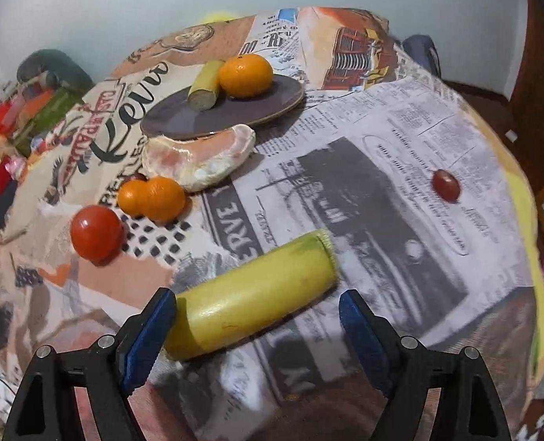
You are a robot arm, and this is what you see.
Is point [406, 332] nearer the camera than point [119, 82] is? yes
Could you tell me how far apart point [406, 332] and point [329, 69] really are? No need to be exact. approximately 0.33 meters
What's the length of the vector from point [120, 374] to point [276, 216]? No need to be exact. approximately 0.14 meters
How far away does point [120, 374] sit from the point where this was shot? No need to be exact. approximately 0.05 meters
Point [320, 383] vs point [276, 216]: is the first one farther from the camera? no
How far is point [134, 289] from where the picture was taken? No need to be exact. approximately 0.15 meters
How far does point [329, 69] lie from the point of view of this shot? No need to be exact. approximately 0.29 meters
